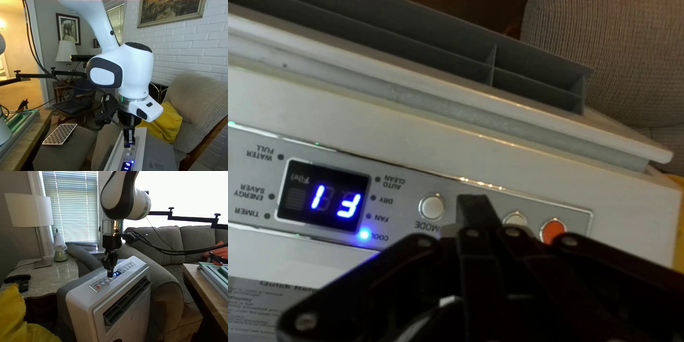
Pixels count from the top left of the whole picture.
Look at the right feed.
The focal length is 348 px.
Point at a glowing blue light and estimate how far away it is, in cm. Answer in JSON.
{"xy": [364, 234], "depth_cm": 18.6}
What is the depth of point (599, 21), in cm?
52.0
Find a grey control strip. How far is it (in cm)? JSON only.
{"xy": [229, 171], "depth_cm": 16.7}
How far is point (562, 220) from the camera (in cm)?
21.0
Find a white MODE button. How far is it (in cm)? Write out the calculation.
Pixel: (431, 207)
Opposite edges: (429, 194), (433, 220)
Span in pixels = sqrt((433 - 429)^2 + (220 - 194)^2) = 26 px
True span ≈ 1.5 cm
Distance = focal length * true span / span in pixels = 348 * 1.5 / 26 = 20.1 cm
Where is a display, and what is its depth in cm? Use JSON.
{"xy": [323, 195], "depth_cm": 17.8}
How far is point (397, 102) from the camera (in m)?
0.190
